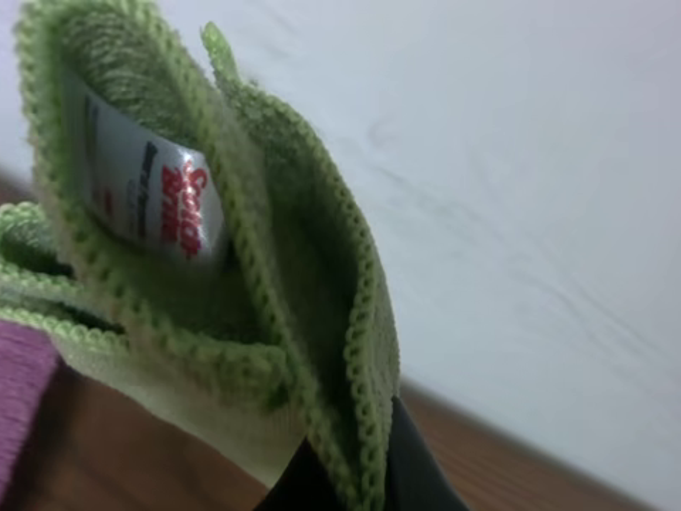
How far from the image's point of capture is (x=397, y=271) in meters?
0.346

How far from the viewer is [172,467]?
278mm

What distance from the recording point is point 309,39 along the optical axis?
236mm

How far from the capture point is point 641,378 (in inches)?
14.93

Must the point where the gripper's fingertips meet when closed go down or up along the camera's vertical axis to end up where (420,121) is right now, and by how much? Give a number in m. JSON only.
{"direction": "up", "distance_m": 0.109}

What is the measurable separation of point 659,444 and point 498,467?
6.94 inches

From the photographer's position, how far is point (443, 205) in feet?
0.963

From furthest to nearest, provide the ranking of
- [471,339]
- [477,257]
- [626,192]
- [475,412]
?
[475,412] > [471,339] > [477,257] > [626,192]

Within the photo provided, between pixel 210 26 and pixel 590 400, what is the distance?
427mm

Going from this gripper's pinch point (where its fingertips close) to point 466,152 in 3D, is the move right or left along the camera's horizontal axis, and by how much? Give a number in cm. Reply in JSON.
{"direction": "right", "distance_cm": 7.0}

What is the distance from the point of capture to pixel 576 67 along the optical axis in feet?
0.724

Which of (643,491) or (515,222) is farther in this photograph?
(643,491)

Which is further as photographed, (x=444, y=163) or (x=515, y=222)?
(x=515, y=222)

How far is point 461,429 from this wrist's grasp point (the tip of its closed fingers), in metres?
0.364

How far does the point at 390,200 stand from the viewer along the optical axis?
11.80 inches

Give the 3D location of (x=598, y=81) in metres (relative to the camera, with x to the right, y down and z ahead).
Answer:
(0.128, -0.087, 0.223)

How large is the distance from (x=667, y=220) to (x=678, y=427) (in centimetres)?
26.9

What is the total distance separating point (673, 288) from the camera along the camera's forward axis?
30.6cm

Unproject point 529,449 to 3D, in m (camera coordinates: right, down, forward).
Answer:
(0.192, 0.196, 0.455)

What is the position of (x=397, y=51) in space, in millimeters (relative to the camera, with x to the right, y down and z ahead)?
(29, -103, 232)

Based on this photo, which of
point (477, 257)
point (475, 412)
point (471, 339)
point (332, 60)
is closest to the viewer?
point (332, 60)

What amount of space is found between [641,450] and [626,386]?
0.128 m

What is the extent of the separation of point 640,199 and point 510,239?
3.10 inches

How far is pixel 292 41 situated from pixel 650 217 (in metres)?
0.233

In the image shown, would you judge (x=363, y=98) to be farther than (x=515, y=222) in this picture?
No

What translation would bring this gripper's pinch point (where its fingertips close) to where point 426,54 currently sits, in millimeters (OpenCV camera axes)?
(40, -135, 135)

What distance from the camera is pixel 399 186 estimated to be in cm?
29.0
